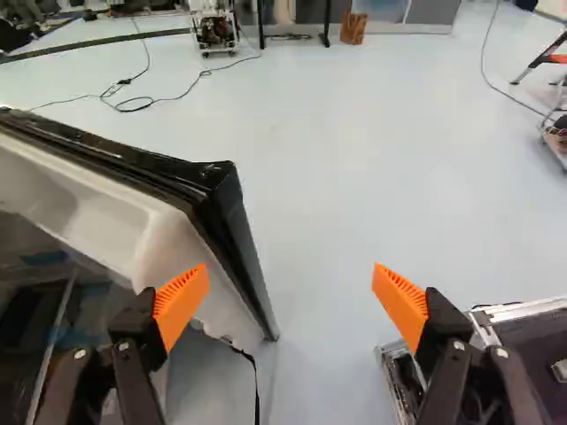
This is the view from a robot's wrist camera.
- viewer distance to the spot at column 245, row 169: 136.9 centimeters
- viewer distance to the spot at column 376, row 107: 187.9 centimeters
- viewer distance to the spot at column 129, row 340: 10.2 centimeters
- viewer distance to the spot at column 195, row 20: 239.7 centimeters
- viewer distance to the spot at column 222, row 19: 240.5 centimeters
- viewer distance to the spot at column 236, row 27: 258.5 centimeters
